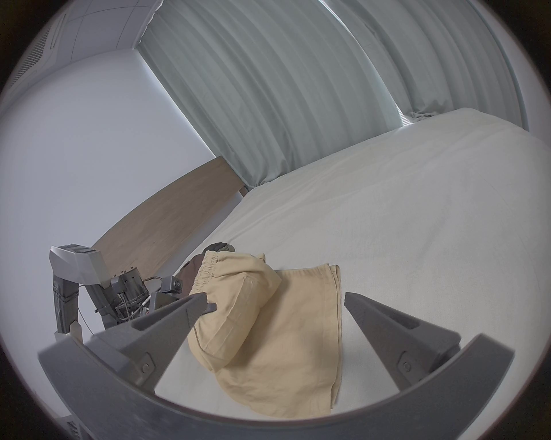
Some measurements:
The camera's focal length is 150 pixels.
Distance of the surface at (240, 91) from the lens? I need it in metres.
0.922

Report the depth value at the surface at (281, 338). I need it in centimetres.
21.5

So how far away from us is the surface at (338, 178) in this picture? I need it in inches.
23.1

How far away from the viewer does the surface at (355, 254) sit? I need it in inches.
10.4

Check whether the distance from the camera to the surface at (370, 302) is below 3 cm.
no

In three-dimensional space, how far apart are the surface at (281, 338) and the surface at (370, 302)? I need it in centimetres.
21.8

